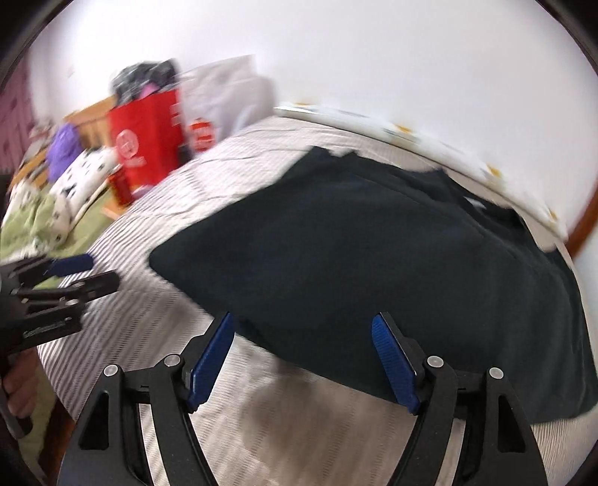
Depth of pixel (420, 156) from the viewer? 16.7 inches
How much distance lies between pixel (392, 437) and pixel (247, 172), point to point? 10.9 inches
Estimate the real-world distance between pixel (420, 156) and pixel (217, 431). 21.4 inches
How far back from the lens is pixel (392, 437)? 3.8 inches
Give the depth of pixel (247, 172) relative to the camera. 9.8 inches
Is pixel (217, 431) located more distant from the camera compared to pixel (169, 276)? no
